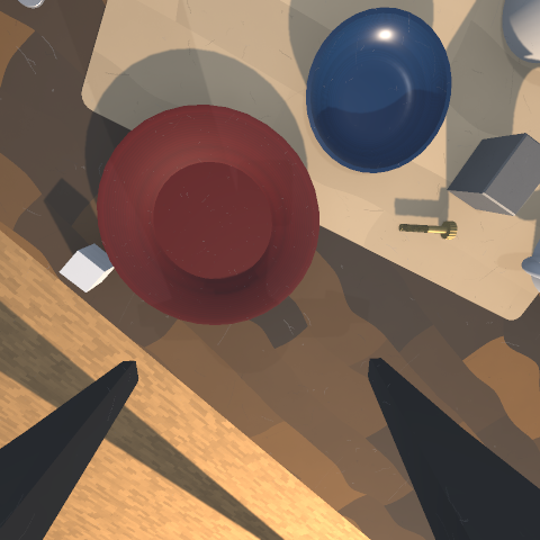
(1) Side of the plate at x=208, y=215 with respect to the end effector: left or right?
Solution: left
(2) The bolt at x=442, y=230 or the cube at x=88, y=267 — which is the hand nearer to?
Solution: the cube
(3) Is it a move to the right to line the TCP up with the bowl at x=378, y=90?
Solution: yes
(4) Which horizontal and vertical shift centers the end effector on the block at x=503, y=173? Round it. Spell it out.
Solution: six inches to the right, then three inches up
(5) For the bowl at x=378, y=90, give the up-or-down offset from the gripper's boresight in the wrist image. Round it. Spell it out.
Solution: five inches up
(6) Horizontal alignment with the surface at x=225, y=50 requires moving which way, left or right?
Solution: left
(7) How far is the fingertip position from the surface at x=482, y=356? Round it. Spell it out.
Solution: ten inches
